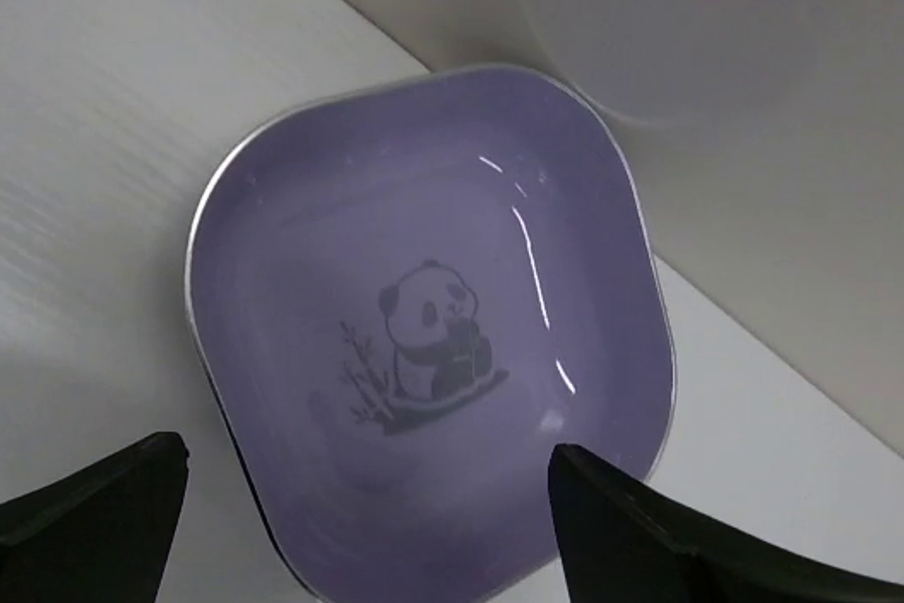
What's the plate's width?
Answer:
~141 mm
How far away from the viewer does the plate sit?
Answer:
~213 mm
